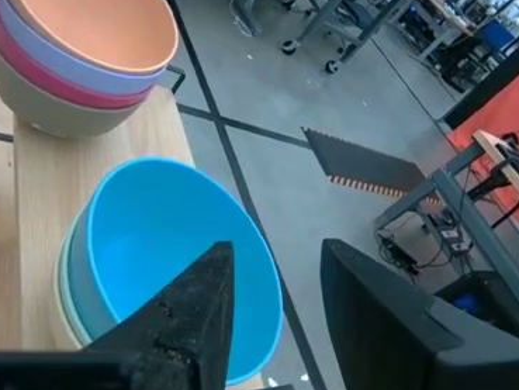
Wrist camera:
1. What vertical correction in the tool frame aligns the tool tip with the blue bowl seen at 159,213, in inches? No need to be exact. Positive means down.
3
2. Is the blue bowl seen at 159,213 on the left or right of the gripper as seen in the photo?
left
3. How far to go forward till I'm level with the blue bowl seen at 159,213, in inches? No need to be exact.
8
